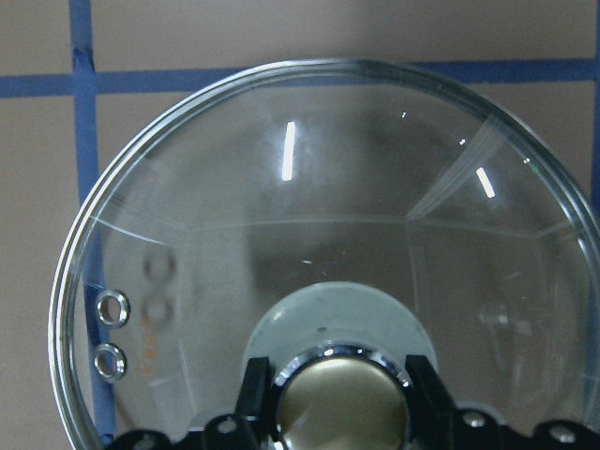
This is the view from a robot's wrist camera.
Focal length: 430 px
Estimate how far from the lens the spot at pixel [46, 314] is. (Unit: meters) 0.211 m
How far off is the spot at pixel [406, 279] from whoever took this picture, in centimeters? 20.6 cm
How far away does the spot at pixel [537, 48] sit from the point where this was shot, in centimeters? 19.7 cm
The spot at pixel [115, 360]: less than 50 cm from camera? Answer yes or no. yes
